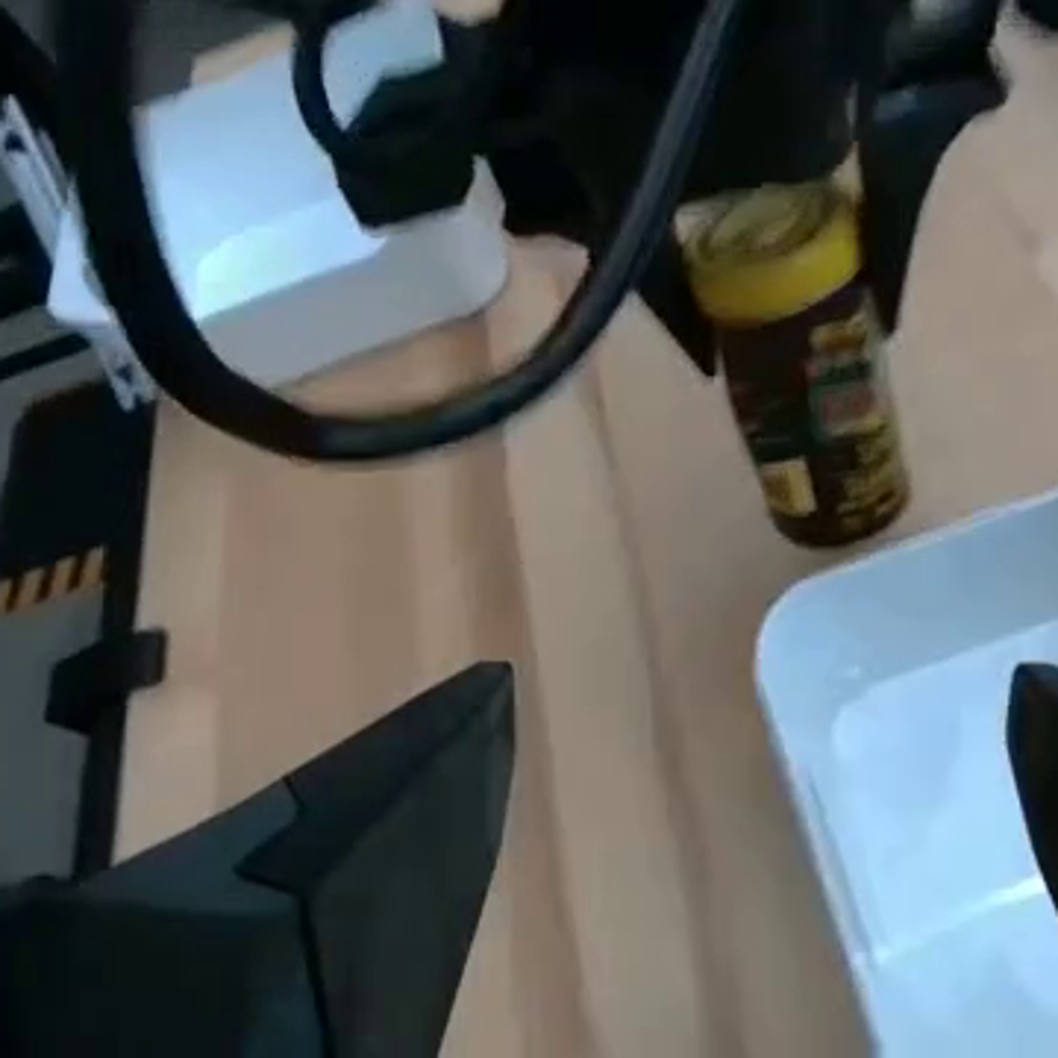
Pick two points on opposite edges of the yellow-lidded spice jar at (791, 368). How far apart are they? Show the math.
Real size ≈ 4.3 cm
Edges: (726, 384), (880, 348)
Size in pixels = √((880 − 726)² + (384 − 348)²) = 158 px
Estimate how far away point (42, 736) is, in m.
1.448
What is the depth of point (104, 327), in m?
0.416
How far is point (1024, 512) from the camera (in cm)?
25.4
